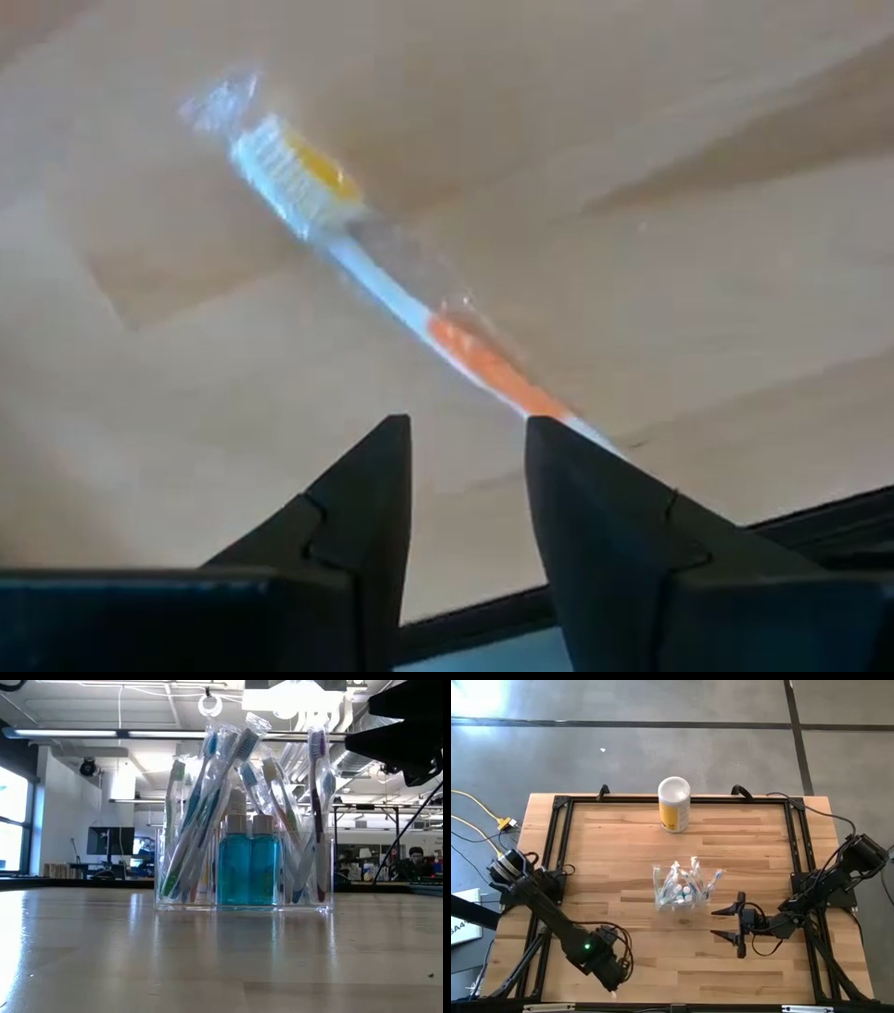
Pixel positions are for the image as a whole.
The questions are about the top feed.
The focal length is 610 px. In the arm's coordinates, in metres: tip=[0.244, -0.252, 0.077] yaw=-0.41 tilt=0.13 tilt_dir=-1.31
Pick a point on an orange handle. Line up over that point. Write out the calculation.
Orange handle: pixel (494, 366)
Spot straight below the gripper: (423, 297)
Gap right in the image ≈ 0.021 m
Gap up in the image ≈ -0.021 m
Image right, in the arm's axes = (cos(yaw), sin(yaw)) = (cos(-0.41), sin(-0.41)) = (0.917, -0.399)
Image up, in the arm's axes = (-sin(yaw), cos(yaw)) = (0.399, 0.917)
Move = gap right * image right + gap up * image up = 0.021 * (0.917, -0.399) + (-0.021) * (0.399, 0.917) = (0.011, -0.028) m
Target = tip + move = (0.244, -0.252) + (0.011, -0.028) = (0.255, -0.280) m
Distance to move = sqrt(0.011^2 + (-0.028)^2) = 0.030 m
Lined up to begin with (within 0.02 m)? 0.030 >= 0.02, so no
